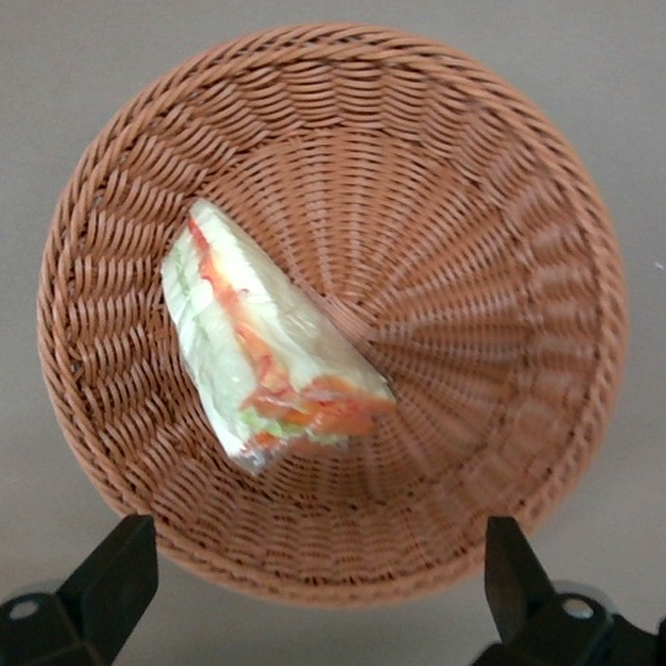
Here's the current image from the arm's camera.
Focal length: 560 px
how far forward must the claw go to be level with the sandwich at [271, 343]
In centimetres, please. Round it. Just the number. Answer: 7
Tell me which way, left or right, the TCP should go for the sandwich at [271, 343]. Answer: left
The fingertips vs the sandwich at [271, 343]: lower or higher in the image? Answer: Lower.
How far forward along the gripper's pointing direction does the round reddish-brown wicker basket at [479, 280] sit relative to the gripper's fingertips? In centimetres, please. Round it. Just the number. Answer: 16
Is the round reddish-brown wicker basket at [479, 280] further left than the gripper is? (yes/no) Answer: No.
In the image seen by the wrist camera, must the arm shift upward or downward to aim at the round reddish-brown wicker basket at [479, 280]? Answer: up
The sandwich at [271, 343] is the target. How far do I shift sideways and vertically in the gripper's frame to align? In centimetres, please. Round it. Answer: 3 left, 4 up
